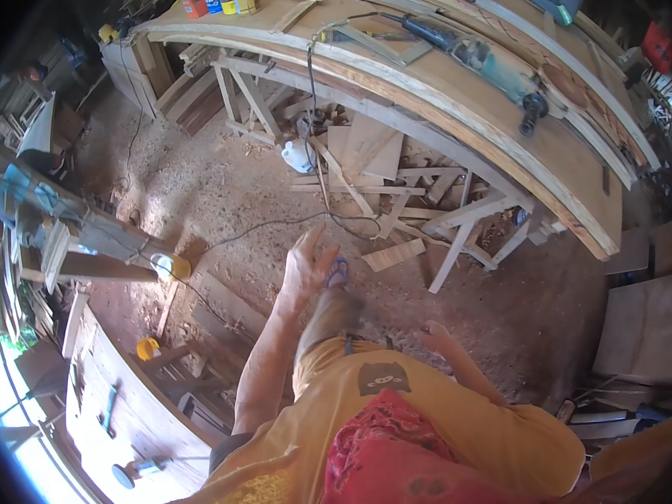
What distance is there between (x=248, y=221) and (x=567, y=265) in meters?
2.242

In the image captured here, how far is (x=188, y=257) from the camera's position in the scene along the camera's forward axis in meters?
1.454

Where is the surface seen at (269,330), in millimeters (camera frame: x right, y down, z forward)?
(-120, 139, 439)

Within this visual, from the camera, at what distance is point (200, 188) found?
1.479 m

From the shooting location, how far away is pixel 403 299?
133.3 cm

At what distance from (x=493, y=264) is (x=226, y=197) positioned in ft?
5.154

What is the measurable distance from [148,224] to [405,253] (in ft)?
6.100

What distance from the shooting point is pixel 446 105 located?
47.2cm

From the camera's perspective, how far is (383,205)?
4.651 feet

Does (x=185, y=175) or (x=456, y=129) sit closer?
(x=456, y=129)

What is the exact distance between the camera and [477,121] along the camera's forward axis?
45.7 cm

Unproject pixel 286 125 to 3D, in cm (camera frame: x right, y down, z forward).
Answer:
(-33.3, -82.8, 152.7)

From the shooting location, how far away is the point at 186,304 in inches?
56.49

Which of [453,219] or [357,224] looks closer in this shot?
[453,219]

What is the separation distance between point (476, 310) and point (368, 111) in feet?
3.970

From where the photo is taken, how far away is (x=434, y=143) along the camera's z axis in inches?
28.94

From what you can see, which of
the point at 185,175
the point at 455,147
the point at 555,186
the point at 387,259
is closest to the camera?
the point at 555,186

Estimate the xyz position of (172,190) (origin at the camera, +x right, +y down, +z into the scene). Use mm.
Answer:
(-1147, -423, 1510)

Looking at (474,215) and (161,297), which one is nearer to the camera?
(474,215)

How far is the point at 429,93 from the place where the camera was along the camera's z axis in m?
0.475

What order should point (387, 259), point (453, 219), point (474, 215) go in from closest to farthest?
point (474, 215) → point (453, 219) → point (387, 259)

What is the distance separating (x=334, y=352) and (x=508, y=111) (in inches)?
28.65

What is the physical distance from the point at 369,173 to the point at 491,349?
1.249m
